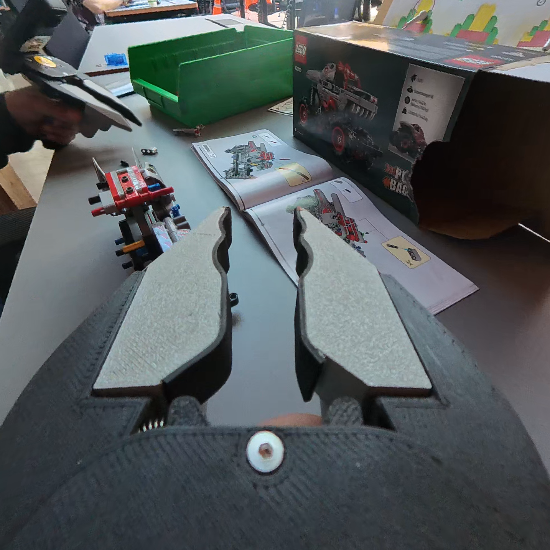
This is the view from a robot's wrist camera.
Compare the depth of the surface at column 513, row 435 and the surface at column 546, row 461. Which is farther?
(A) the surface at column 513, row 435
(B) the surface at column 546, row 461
(B)
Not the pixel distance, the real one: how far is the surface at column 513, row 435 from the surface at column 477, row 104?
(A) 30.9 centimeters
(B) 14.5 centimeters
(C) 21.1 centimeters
(A)
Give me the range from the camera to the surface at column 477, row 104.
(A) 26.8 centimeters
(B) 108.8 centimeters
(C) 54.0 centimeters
(A)
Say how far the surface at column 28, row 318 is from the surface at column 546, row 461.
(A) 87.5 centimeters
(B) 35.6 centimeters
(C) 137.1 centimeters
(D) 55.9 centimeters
(B)
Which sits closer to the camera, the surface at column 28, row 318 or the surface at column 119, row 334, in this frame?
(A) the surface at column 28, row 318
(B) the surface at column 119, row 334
(B)
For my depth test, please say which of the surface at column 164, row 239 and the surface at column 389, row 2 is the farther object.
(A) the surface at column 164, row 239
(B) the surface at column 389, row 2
(B)
